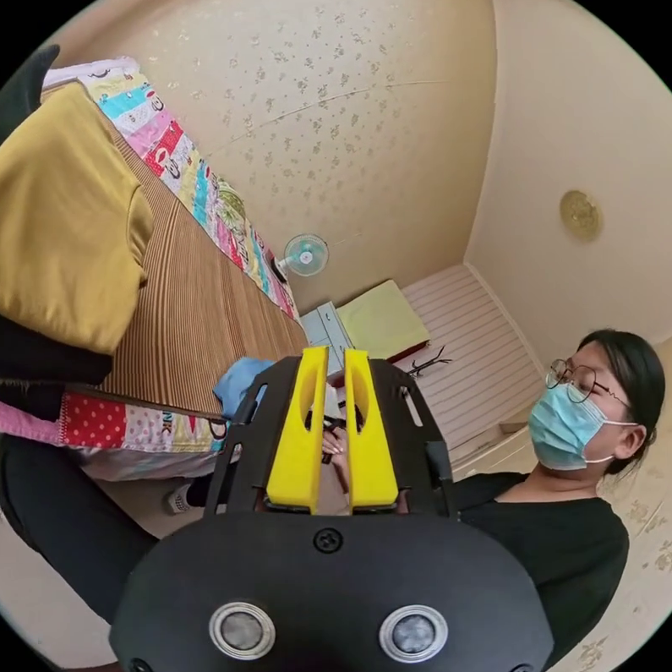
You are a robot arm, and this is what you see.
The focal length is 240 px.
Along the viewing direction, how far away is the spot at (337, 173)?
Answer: It's roughly 202 cm from the lens.
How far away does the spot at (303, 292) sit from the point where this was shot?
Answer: The depth is 336 cm.
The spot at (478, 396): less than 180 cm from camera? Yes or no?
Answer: no
